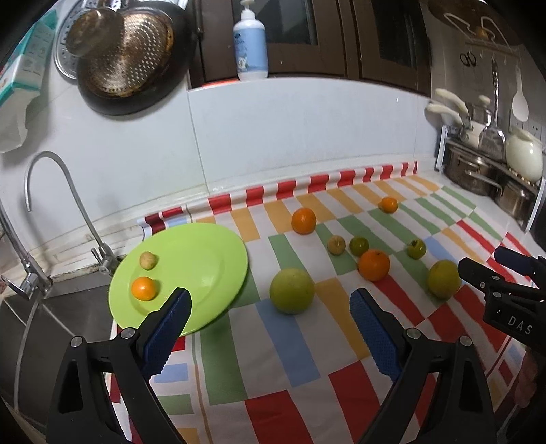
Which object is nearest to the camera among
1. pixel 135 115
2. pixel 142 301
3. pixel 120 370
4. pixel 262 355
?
pixel 120 370

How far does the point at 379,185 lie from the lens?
17.93 inches

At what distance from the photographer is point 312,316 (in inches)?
8.47

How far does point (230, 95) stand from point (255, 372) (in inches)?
16.02

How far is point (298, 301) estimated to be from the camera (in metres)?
0.204

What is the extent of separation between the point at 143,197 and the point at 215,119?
209mm

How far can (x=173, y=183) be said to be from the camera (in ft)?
1.218

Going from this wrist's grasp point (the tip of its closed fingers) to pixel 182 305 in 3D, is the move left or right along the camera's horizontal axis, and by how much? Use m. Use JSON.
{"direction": "left", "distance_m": 0.045}

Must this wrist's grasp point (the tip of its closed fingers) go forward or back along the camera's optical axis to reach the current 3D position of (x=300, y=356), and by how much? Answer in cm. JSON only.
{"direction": "forward", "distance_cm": 4.9}

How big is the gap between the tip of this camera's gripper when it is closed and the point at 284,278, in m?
0.084

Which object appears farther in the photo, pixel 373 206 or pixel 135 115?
pixel 373 206

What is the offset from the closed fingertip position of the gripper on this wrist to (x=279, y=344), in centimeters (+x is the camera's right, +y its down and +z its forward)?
(1.0, 7.9, 6.2)

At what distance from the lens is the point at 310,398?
14.2cm

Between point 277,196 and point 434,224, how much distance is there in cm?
33.2

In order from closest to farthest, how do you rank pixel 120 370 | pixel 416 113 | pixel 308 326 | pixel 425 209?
1. pixel 120 370
2. pixel 308 326
3. pixel 425 209
4. pixel 416 113

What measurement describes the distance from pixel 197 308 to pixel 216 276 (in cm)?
5.7

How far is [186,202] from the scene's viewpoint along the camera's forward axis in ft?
1.251

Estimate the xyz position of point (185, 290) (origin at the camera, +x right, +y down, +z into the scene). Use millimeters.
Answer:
(-45, 31, 102)

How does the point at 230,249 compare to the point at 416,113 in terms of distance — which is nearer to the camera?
the point at 230,249

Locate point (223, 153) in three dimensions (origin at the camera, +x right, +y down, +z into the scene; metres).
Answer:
(-0.090, -0.150, 0.370)

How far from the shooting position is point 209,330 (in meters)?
0.211

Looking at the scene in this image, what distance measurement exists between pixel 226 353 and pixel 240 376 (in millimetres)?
30

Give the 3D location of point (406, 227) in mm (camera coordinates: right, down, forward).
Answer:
(244, -8, 321)

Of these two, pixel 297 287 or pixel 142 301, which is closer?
pixel 297 287

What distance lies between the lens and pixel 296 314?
0.725 ft

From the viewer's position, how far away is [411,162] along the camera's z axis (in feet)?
1.594

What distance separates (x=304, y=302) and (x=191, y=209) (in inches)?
11.17
